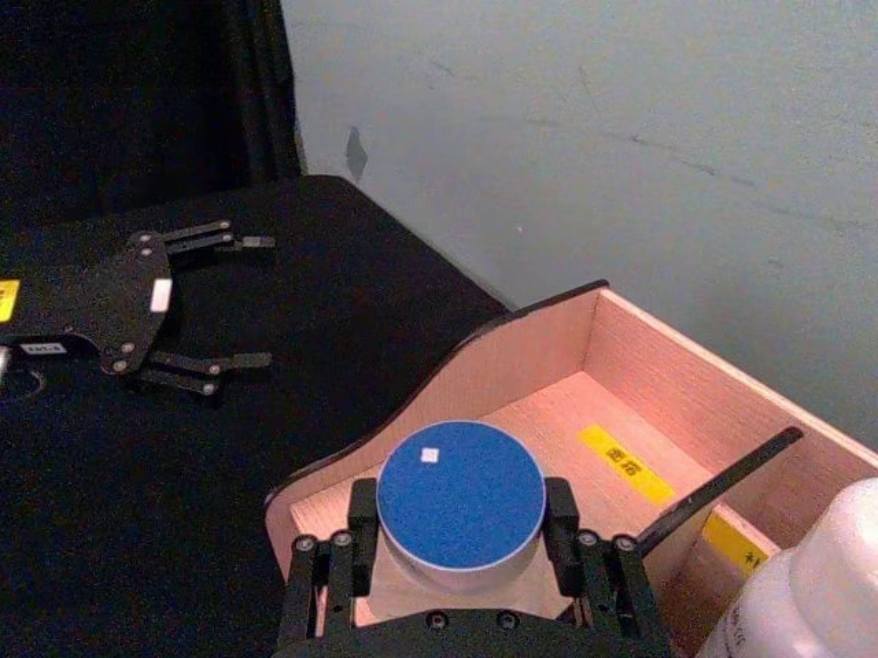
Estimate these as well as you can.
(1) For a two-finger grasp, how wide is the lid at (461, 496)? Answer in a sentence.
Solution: My estimate is 4.6 centimetres.
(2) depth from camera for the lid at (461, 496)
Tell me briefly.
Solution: Roughly 14.8 centimetres from the viewpoint.
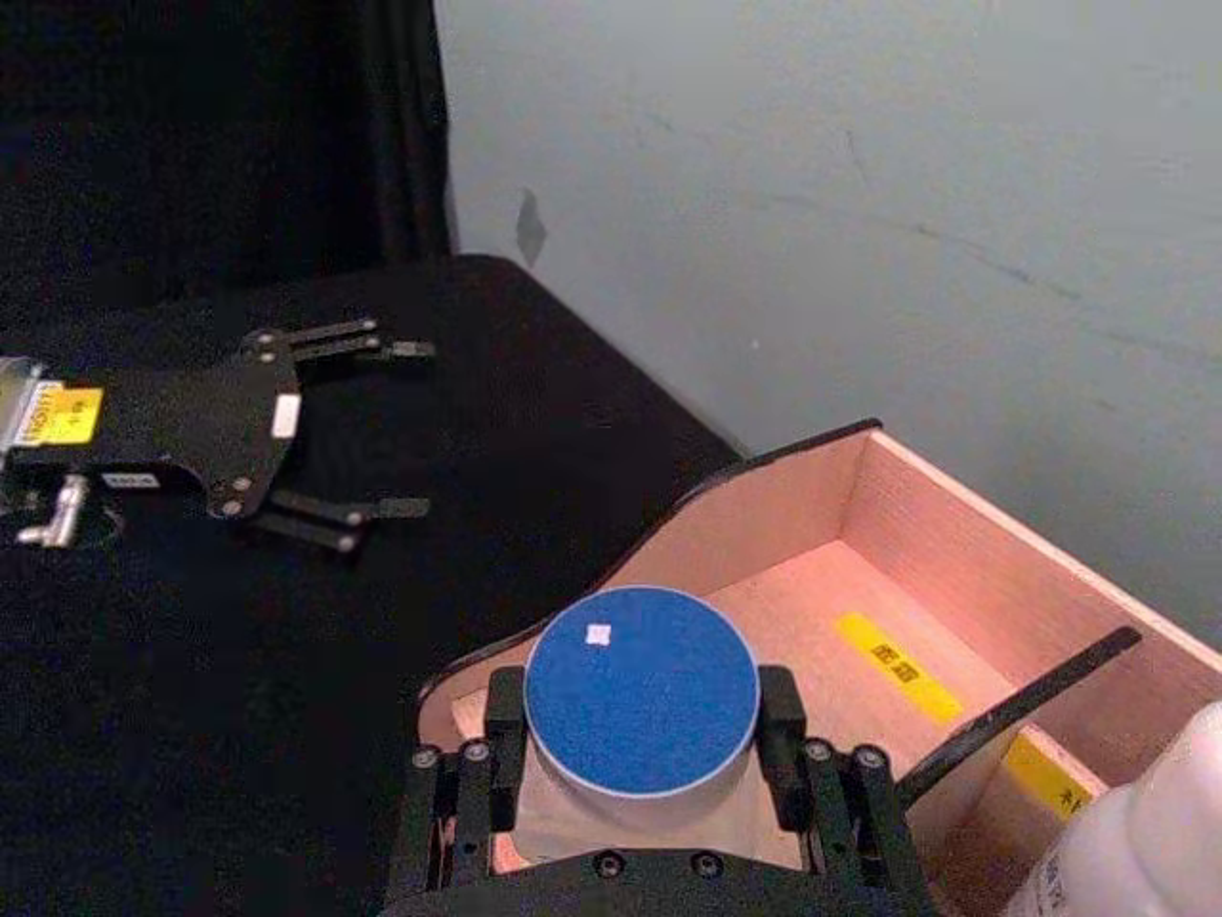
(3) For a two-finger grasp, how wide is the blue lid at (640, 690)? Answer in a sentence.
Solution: My estimate is 4.6 centimetres.
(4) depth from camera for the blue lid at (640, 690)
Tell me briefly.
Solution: Roughly 14.8 centimetres from the viewpoint.
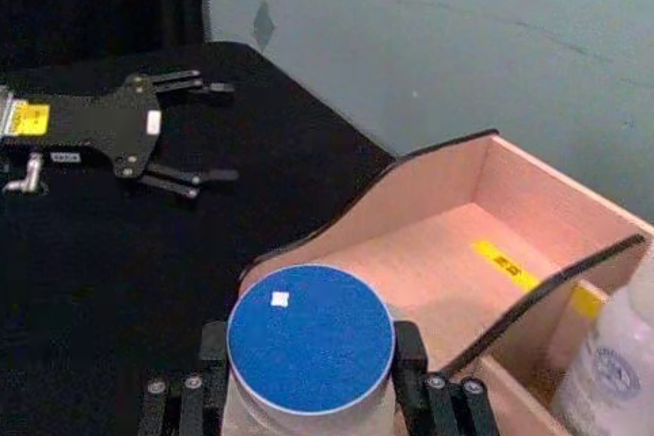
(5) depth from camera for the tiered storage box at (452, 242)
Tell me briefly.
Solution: Roughly 34.2 centimetres from the viewpoint.
